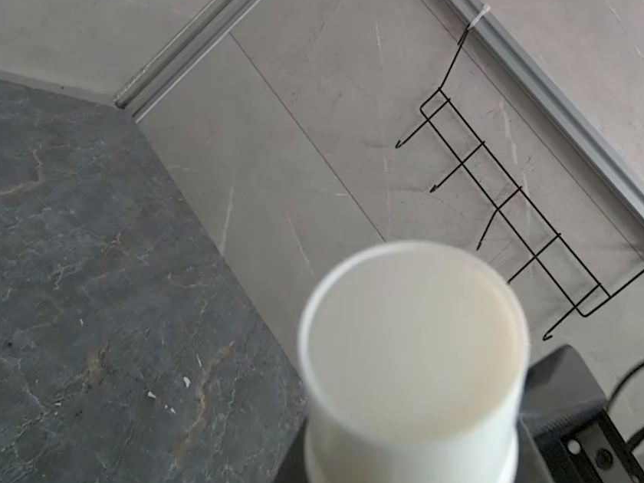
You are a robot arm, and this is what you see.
What's the range from the camera to the spot at (239,39) (millimeters)?
About 801 mm
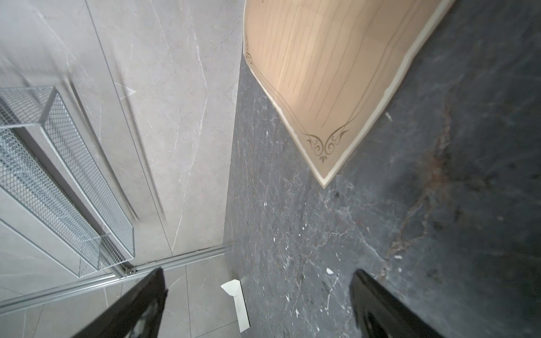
What's the range from the camera to the spot at (272,326) (millimeters)?
About 343 mm
